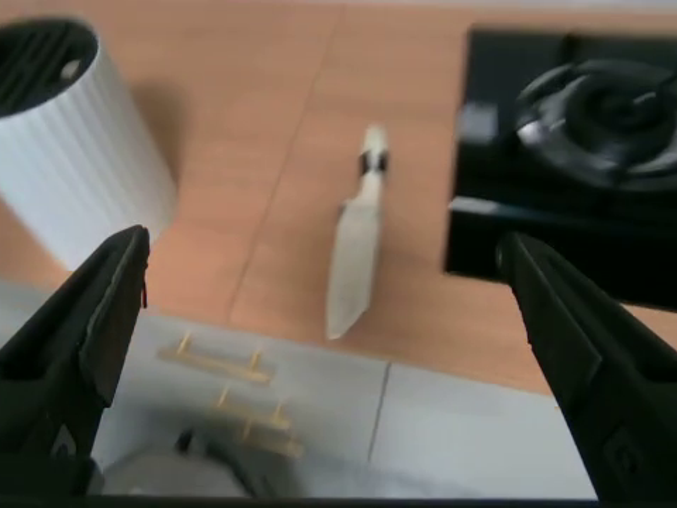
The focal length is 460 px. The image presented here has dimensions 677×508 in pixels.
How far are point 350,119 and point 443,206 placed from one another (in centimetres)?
16.8

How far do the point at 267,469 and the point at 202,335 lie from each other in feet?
2.402

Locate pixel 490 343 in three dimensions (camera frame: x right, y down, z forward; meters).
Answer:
(0.131, 0.079, 0.415)

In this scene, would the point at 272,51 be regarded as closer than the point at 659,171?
No

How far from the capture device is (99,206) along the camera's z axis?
1.315ft

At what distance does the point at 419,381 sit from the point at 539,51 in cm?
46.0

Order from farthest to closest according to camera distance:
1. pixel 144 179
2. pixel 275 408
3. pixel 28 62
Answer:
pixel 275 408
pixel 144 179
pixel 28 62

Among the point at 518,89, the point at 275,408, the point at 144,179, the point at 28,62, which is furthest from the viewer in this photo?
the point at 275,408

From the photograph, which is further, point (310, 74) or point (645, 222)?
point (310, 74)

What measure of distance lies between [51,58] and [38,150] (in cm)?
8.2

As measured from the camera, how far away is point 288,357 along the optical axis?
470 mm

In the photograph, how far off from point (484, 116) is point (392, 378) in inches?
12.80

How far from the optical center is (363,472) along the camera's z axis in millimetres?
1053

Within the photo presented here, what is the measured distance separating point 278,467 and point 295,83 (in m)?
0.866

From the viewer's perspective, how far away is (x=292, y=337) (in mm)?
420

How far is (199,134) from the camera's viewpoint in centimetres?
56.7

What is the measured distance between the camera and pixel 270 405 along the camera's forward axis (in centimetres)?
73.4

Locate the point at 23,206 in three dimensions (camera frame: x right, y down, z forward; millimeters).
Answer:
(-277, -42, 375)

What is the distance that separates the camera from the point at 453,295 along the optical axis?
43.8 cm

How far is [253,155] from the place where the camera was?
543mm

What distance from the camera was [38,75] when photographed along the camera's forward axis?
34.1 cm

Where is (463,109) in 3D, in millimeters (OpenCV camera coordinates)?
(148, -173, 564)

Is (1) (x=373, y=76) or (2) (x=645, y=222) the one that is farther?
(1) (x=373, y=76)
